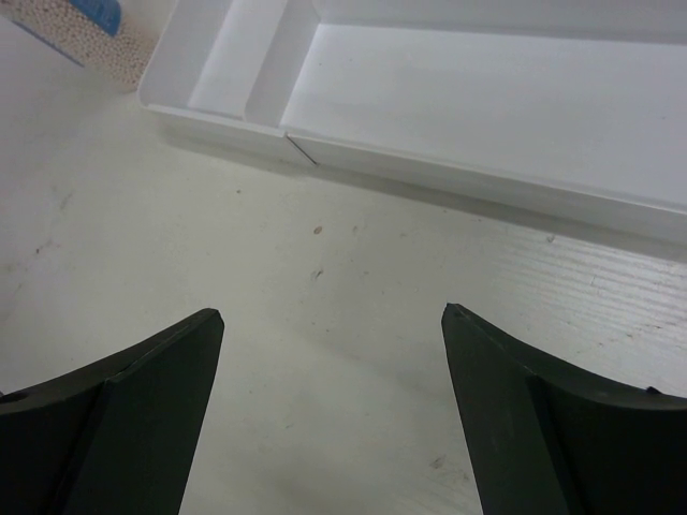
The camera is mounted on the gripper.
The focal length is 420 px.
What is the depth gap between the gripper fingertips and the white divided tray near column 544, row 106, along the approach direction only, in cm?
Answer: Along the gripper's pointing direction, the white divided tray near column 544, row 106 lies ahead of the fingertips by 12.3 centimetres.
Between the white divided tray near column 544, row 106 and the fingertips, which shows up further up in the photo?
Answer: In the photo, the white divided tray near column 544, row 106 appears further up.
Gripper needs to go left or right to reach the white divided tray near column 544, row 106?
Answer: To center on the white divided tray near column 544, row 106, the arm must translate right.
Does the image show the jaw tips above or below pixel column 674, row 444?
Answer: The jaw tips appear above pixel column 674, row 444 in the image.
